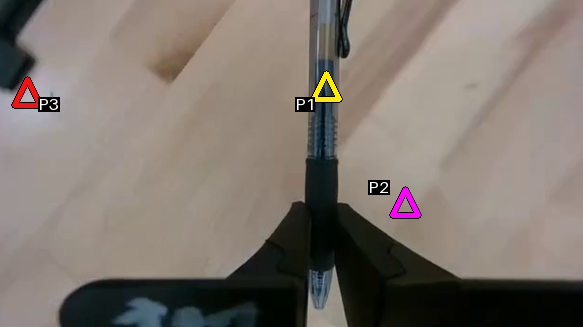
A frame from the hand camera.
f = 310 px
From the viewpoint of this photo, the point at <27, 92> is 7 inches away.
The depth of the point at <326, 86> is 4 inches.
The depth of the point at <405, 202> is 6 inches.
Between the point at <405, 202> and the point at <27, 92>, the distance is 9 inches.
